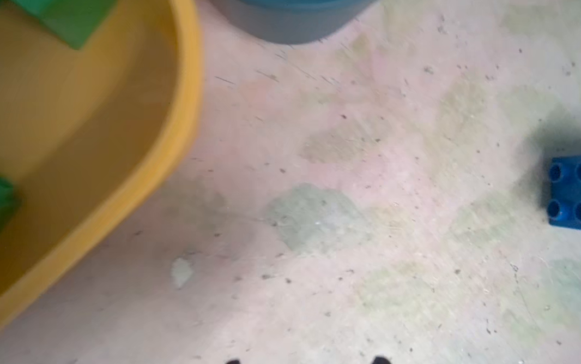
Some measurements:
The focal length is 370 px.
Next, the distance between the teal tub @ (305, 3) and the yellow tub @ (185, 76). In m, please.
0.038 m
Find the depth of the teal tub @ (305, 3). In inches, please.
3.9 in
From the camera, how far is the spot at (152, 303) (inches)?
6.6 in
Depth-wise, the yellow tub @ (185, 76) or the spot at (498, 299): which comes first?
the yellow tub @ (185, 76)
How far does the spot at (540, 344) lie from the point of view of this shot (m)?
0.177 m
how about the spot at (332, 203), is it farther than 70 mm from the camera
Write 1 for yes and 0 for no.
1
